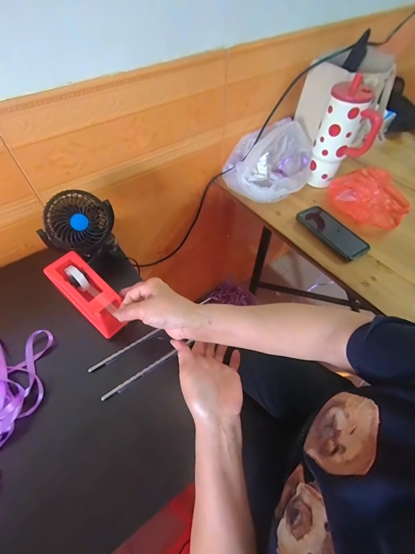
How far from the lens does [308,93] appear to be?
0.685 meters

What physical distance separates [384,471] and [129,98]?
62.5 cm

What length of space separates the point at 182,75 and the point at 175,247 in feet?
1.440

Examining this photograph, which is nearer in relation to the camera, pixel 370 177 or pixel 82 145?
pixel 82 145

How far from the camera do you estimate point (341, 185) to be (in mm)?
638

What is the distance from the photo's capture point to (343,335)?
0.339 m

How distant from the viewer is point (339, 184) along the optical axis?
0.638 metres

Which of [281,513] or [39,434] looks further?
[39,434]

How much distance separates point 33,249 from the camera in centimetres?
55.0

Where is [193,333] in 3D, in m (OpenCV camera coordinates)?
(-0.018, 0.076, 0.349)

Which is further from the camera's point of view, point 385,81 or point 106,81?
point 385,81

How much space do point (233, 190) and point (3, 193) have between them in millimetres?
494

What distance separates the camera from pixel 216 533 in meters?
0.283

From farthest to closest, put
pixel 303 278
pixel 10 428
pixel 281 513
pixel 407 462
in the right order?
1. pixel 303 278
2. pixel 10 428
3. pixel 281 513
4. pixel 407 462

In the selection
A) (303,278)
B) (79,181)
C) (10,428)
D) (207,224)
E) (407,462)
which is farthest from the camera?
(303,278)

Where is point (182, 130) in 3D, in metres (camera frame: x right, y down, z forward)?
(-0.056, -0.332, 0.593)

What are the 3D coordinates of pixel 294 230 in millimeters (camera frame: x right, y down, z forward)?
(208, -111, 622)

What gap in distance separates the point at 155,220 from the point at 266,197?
0.295 metres

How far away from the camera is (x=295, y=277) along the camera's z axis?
140.8cm

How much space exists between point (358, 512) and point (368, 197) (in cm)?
60.5

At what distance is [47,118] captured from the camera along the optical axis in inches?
16.69

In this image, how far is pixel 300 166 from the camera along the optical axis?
2.413ft

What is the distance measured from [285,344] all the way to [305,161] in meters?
0.576
